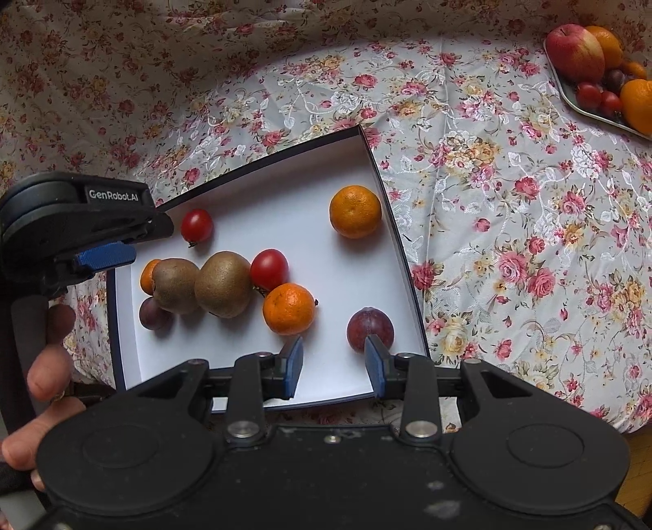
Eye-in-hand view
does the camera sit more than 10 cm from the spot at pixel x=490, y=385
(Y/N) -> N.
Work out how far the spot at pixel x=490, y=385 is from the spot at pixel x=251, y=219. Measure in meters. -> Just about 0.256 m.
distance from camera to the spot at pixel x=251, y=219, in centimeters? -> Roughly 28.3 cm.
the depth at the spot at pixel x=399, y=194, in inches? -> Around 10.0 in.
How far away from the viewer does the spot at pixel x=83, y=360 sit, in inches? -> Maybe 13.3 in.
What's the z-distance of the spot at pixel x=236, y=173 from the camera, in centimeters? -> Its depth is about 25.8 cm.
